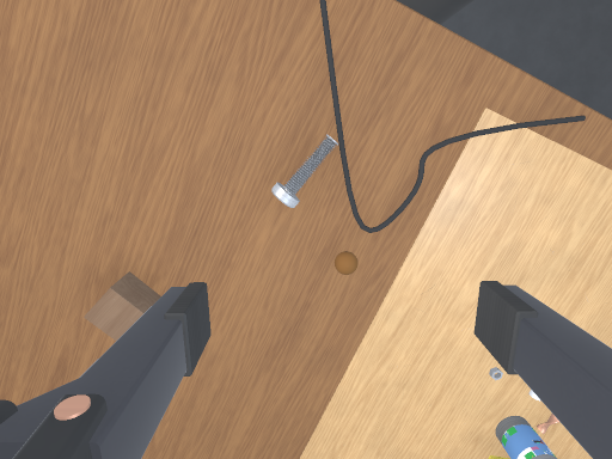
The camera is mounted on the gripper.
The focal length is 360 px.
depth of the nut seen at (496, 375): 0.45 m
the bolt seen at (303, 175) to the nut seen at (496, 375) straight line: 0.35 m
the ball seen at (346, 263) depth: 0.38 m
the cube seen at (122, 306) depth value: 0.37 m
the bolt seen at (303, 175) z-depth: 0.36 m
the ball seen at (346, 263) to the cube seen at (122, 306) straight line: 0.23 m
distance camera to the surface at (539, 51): 1.00 m
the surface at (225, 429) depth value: 0.47 m
